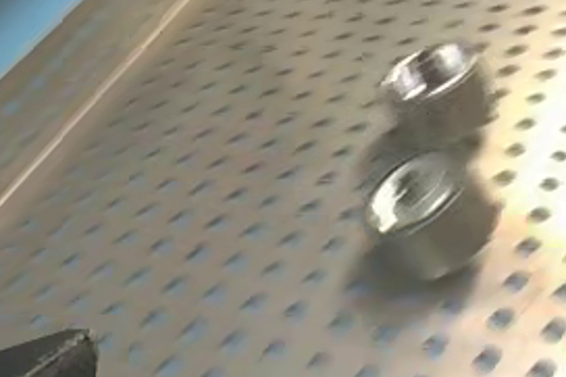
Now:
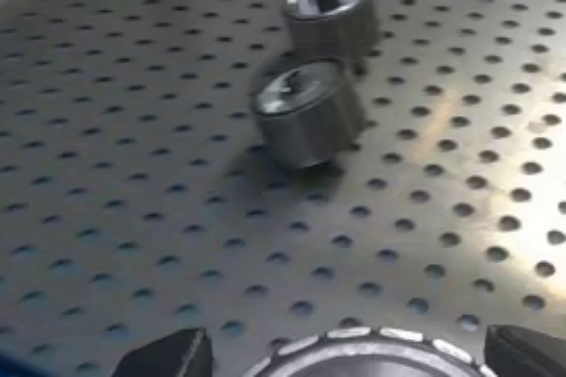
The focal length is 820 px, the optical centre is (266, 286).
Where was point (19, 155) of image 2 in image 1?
[124, 289]
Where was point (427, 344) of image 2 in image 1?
moved
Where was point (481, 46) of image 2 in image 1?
out of view
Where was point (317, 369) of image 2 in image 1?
moved
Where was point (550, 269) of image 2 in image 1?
out of view
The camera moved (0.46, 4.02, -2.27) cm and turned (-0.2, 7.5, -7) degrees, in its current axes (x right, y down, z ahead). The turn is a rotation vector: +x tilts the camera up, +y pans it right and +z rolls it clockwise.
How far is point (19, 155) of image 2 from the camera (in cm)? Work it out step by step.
In image 1: (124, 289)
Lens distortion: small
With the camera's turn undone = (124, 289) rotated by (0.2, -7.5, 7) degrees = (11, 262)
Disparity in y = 262 - 155 = 107 px
Pixels from centre = 262 - 286 = -24 px
Depth = (focal length * move down - pixels from centre * move ahead) / disparity = (820 * 4.02 - (-24) * (-2.27)) / 107 = (3296.4 - 54.48) / 107 = 3241.92 / 107 = 30.3 cm
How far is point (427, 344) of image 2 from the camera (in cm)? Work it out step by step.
In image 1: it moved, so can't triangulate
Depth by eye ~ 8.8 cm
